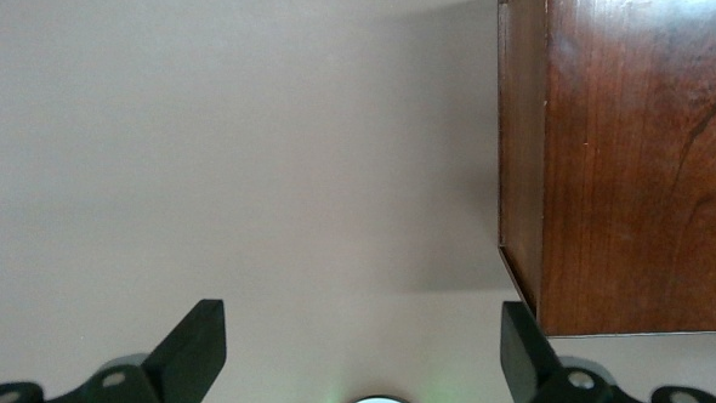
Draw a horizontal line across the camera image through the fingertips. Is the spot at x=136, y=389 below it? yes
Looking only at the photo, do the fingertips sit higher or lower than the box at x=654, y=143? lower
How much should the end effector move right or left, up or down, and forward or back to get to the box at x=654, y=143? right: 243 millimeters, up: 44 millimeters, forward: 256 millimeters
